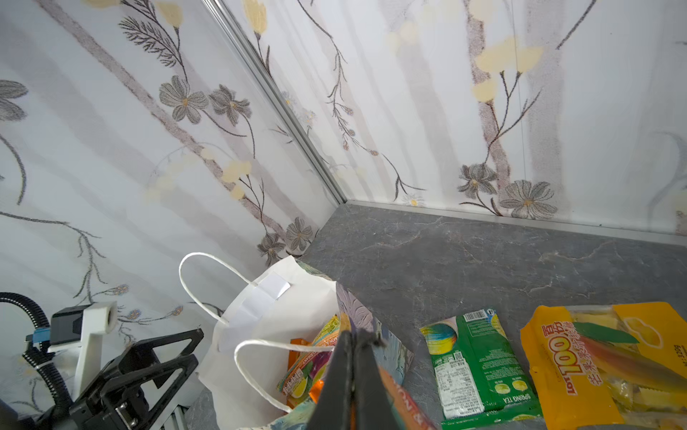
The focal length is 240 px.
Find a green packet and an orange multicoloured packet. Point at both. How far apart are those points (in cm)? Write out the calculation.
Green packet: pixel (487, 395), depth ≈ 34.2 cm
Orange multicoloured packet: pixel (607, 356), depth ≈ 27.7 cm
Gap in the image plane ≈ 13.4 cm
Depth gap = 34.2 − 27.7 = 6.5 cm
Straight-line distance = √(gap in the image plane² + depth gap²) = √(13.4² + 6.5²) = 14.9 cm
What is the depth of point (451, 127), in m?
0.51
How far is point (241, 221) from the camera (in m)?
0.71
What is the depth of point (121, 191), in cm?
52.4
